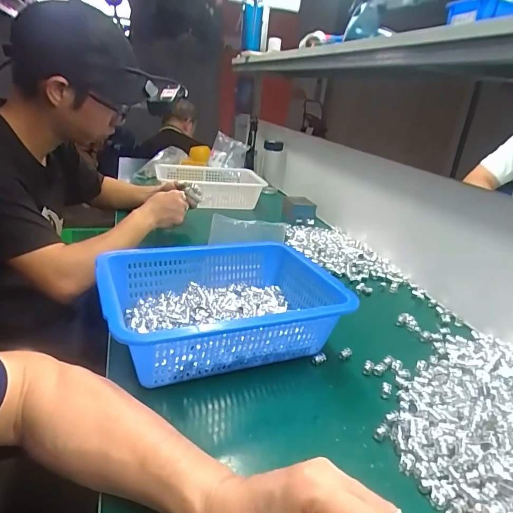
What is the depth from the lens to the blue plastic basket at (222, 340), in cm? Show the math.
Opposite edges: (112, 337), (350, 291)
True span across the view ≈ 33.2 cm
Span in pixels = √((350 - 112)² + (337 - 291)²) = 242 px
Focal length ≈ 400 px
Distance = focal length × true span / span in pixels = 400 × 33.2 / 242 = 54.9 cm
